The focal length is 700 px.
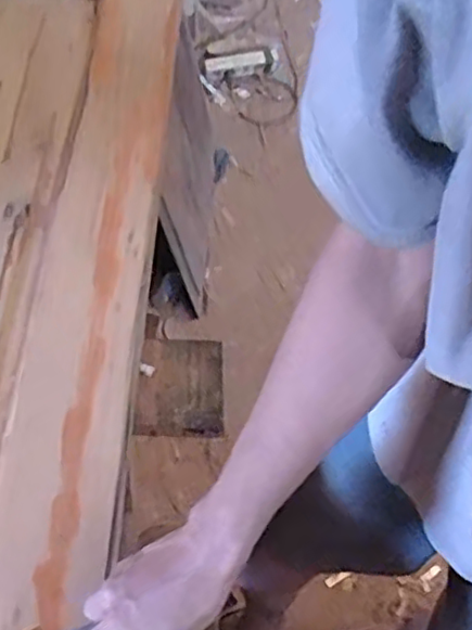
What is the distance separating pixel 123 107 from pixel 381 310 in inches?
23.49

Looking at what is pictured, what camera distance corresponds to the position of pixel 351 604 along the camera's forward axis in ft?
4.12

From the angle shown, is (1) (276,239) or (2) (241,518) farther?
(1) (276,239)

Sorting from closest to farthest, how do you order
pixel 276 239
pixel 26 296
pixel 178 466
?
pixel 26 296
pixel 178 466
pixel 276 239

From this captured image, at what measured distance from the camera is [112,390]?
631 mm

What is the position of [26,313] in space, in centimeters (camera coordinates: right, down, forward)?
(-20.9, 0.0, 69.9)

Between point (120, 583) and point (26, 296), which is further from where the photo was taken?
point (26, 296)

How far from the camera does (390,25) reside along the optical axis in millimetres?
299

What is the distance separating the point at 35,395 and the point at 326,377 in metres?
0.32

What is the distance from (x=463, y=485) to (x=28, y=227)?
51.9 cm

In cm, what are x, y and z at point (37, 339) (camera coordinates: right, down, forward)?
(-19.4, 2.6, 67.9)

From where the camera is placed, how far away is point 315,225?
2.10m

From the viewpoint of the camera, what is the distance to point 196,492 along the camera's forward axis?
4.640 ft

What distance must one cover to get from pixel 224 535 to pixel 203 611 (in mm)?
57

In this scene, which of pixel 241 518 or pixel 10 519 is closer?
pixel 241 518

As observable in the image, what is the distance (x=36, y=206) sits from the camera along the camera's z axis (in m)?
0.79

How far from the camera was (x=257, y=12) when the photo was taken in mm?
2606

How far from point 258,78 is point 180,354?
1860mm

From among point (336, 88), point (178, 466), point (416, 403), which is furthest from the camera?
point (178, 466)

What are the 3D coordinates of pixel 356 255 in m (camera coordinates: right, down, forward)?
(0.067, -0.031, 0.405)

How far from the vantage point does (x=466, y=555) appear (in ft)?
1.85

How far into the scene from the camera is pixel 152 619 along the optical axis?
45.5 cm

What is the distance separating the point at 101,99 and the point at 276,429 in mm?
609
